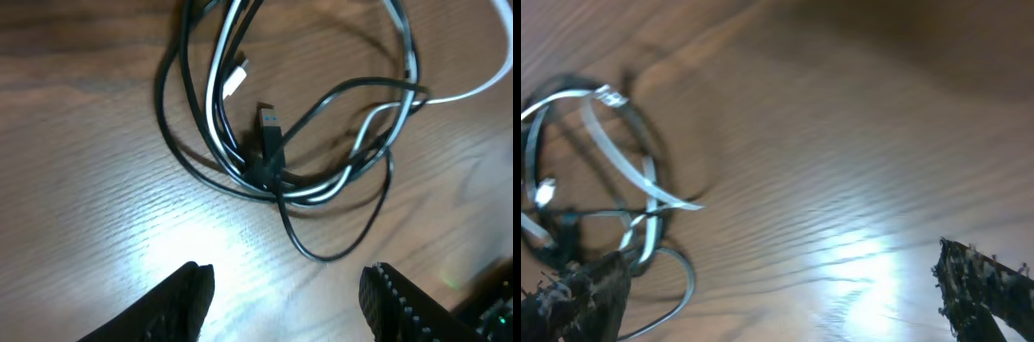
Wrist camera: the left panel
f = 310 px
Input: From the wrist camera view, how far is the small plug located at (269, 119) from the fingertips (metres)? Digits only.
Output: 0.131
